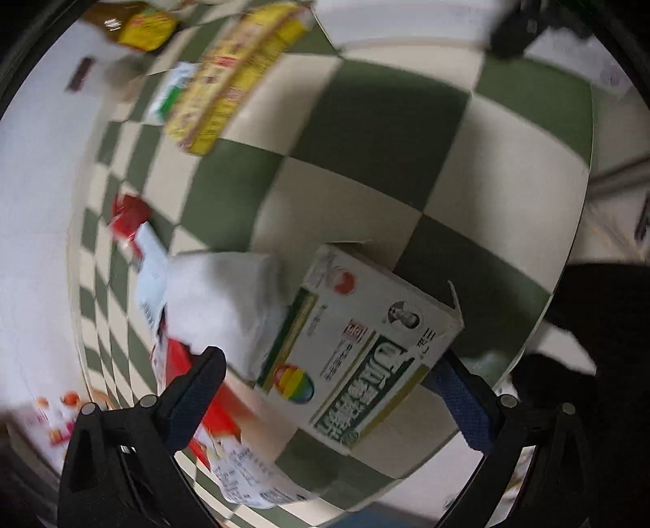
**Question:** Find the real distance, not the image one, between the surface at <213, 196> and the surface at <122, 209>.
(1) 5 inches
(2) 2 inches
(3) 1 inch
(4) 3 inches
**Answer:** (1)

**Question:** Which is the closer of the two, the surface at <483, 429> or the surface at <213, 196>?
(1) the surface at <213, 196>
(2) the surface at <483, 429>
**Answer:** (2)

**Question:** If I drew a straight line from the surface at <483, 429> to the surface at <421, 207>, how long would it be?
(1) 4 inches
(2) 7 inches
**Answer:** (1)

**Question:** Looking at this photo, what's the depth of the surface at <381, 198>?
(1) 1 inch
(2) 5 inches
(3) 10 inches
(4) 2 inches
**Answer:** (2)

